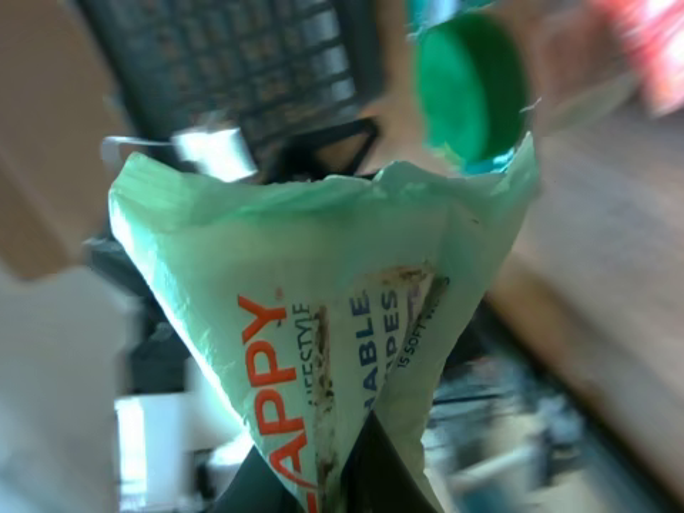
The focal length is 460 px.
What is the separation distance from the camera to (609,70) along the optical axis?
0.650ft

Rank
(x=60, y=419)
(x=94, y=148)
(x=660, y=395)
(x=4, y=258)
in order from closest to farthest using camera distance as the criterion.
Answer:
(x=660, y=395) → (x=94, y=148) → (x=4, y=258) → (x=60, y=419)

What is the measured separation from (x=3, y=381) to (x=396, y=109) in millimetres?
2457

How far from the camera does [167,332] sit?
0.357m

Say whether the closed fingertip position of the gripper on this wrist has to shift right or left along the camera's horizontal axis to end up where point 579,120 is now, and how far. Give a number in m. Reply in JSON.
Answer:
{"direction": "right", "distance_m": 0.113}

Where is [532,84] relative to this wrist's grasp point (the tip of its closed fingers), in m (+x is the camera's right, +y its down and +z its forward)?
(0.082, -0.105, 0.097)

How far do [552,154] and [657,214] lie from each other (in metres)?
0.079

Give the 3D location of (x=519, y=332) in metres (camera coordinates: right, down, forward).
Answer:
(0.170, 0.073, 0.450)

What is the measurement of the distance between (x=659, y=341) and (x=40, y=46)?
94.0cm

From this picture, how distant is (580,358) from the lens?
1.179 ft

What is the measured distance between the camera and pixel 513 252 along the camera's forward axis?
1.306ft

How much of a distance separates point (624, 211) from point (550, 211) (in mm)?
68

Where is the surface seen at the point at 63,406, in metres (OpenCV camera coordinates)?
(-1.452, 0.784, 2.342)

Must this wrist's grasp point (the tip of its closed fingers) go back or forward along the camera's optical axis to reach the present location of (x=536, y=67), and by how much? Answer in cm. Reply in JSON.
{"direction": "forward", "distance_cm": 9.5}

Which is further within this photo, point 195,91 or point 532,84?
point 195,91

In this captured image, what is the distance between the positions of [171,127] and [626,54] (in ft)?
1.320

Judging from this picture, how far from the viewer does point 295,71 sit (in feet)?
1.610

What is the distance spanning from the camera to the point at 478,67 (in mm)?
188

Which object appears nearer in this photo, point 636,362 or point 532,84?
point 532,84

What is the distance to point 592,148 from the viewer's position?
259 mm

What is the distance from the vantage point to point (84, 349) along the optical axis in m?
2.228

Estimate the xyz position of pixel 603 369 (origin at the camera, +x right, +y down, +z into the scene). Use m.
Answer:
(0.186, 0.081, 0.333)

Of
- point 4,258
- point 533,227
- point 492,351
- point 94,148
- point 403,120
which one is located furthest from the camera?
point 4,258

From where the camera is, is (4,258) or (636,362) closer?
(636,362)

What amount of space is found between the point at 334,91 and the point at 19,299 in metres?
2.077

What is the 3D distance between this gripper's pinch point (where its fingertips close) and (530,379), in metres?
0.368

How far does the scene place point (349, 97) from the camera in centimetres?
52.8
